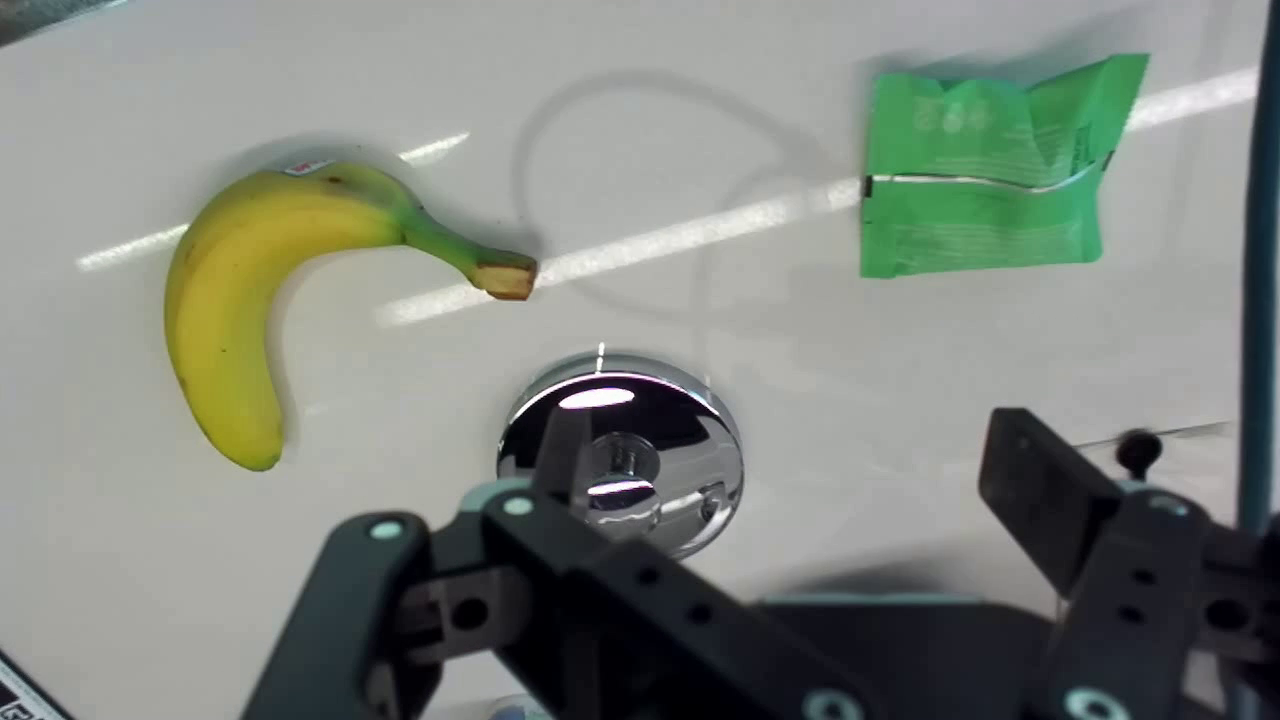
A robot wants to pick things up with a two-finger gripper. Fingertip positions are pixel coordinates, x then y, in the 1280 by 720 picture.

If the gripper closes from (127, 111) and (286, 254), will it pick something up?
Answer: No

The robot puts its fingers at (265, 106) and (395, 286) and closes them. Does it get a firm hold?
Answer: Yes

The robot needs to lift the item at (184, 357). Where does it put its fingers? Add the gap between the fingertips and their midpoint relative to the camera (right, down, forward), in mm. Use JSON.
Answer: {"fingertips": [[208, 168], [319, 286]], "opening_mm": 65, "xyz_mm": [-169, -59, 326]}

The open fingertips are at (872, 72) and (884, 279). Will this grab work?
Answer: No

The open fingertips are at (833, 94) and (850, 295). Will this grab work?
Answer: No

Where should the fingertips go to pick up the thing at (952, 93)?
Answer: [[1005, 271], [1011, 58]]

